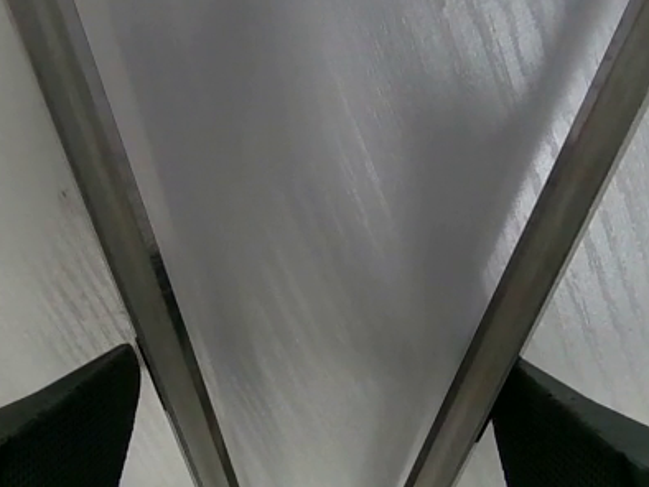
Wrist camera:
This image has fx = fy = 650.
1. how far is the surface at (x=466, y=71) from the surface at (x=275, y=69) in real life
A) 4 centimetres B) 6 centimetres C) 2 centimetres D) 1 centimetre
A
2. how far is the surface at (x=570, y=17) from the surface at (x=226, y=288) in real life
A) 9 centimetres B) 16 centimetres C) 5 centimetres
A
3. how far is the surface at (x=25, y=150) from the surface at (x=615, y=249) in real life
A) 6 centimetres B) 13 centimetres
B
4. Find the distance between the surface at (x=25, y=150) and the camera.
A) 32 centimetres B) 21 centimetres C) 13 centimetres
C
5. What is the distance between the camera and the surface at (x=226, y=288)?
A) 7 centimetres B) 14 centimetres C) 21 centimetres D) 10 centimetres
B
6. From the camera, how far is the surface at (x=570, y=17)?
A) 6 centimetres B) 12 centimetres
B
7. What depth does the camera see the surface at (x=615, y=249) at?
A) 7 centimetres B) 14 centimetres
B
